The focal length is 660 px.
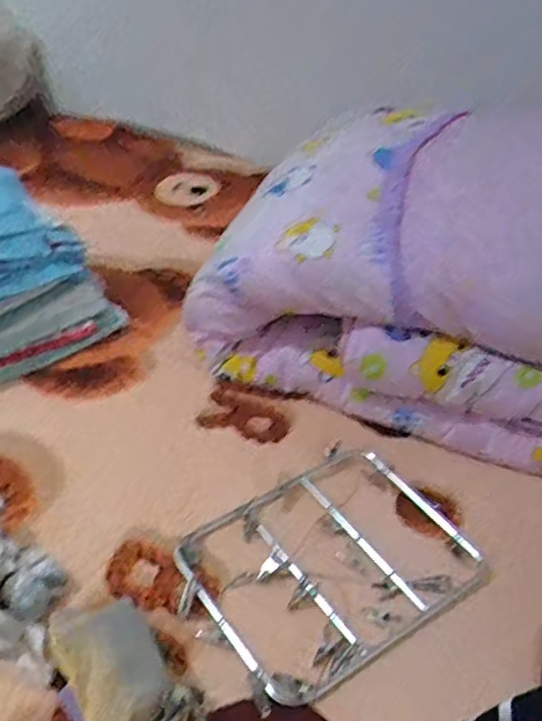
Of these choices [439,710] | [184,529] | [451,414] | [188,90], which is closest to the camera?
[439,710]

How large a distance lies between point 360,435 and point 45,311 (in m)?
0.531

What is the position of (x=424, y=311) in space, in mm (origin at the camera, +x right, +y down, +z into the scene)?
(214, -66, 925)

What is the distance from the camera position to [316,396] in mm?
1044

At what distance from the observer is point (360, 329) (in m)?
0.948

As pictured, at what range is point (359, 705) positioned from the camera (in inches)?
25.70

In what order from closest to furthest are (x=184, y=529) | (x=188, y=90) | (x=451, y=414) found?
(x=184, y=529) → (x=451, y=414) → (x=188, y=90)

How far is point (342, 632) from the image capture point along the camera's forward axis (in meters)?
0.713

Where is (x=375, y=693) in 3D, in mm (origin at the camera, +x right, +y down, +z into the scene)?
(111, 354, 662)

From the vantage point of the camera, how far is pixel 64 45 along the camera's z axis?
190.0 centimetres

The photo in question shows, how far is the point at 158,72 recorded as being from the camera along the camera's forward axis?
1.760 metres

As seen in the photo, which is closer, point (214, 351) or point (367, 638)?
point (367, 638)

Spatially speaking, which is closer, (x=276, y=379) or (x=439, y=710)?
(x=439, y=710)

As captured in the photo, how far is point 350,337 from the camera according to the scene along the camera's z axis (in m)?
0.955

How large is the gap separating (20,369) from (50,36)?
1.235 meters

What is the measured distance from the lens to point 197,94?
1740mm

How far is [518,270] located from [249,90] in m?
0.797

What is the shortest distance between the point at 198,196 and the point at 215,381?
2.233 ft

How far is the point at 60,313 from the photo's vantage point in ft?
3.514

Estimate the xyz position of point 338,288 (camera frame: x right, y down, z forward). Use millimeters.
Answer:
(96, -99, 942)

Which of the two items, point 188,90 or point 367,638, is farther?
point 188,90

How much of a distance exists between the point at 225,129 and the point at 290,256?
102.2 cm

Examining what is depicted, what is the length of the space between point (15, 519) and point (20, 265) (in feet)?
1.303
